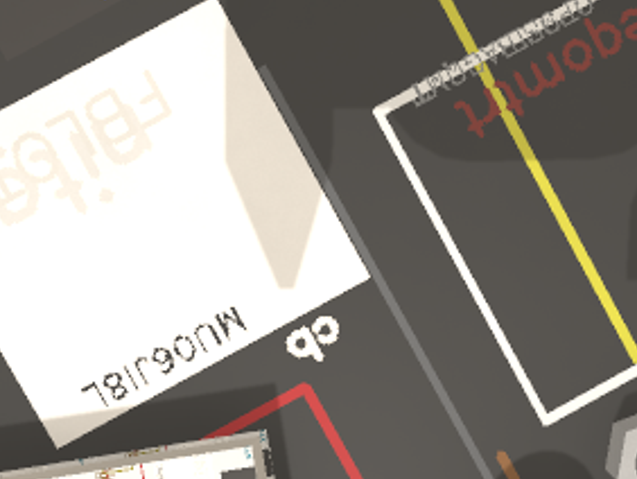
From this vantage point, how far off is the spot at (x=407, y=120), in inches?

8.9

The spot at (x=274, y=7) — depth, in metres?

0.233

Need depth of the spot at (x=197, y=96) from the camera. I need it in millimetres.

235

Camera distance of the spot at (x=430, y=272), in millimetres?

223

